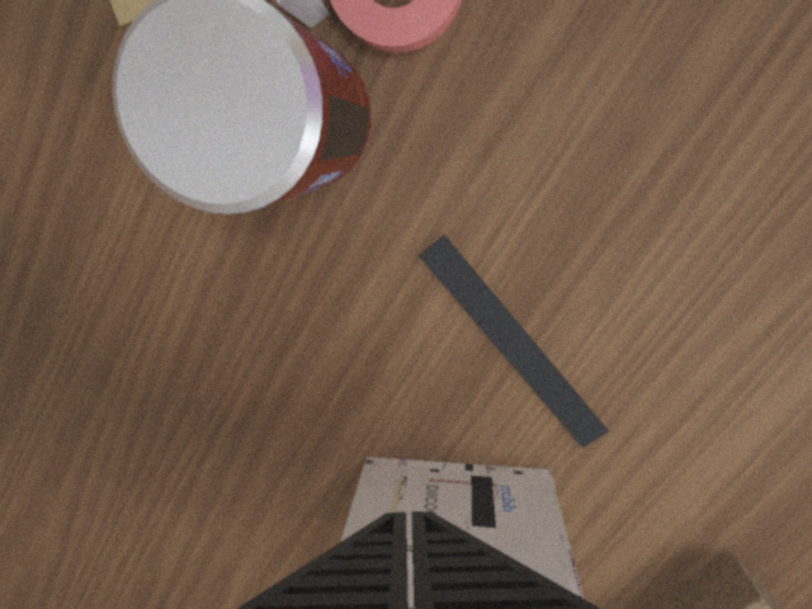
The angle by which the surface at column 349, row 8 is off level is 0°.
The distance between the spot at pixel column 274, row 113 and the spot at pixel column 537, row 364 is 20.0 cm.
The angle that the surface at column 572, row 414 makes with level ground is 0°.
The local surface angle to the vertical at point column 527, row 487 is 0°.
